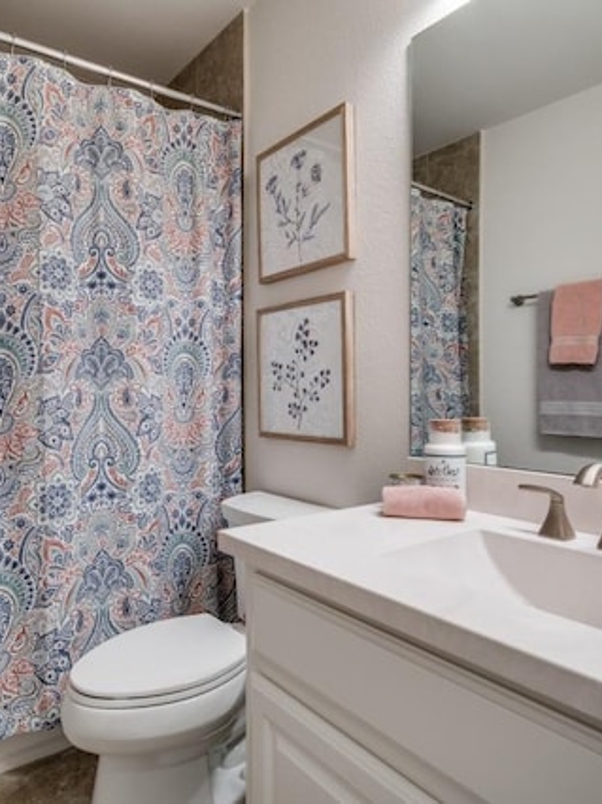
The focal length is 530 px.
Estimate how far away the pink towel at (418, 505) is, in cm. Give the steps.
Endpoints: (381, 500), (466, 504)
Real size ≈ 17.1 cm
Size in pixels = sqrt((466 - 381)^2 + (504 - 500)^2) = 85 px
Depth = focal length * real size / size in pixels = 530 * 17.1 / 85 = 106.6 cm
